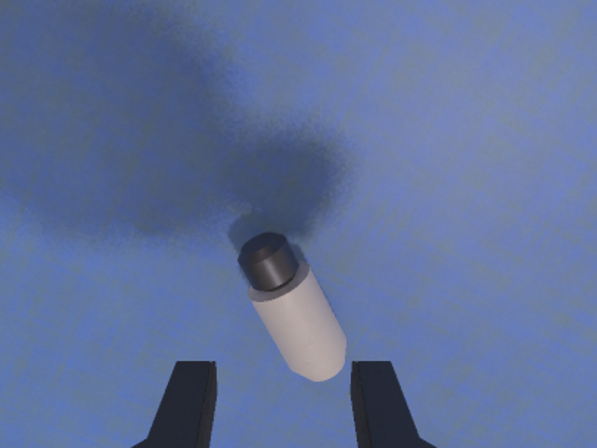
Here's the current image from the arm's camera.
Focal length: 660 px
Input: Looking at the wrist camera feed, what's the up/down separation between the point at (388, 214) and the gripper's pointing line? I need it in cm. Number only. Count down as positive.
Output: -2
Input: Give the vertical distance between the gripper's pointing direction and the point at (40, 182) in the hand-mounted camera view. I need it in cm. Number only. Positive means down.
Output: -3
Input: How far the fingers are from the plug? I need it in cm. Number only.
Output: 4
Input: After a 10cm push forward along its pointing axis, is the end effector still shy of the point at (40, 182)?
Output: no
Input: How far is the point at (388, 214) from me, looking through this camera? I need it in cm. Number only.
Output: 20
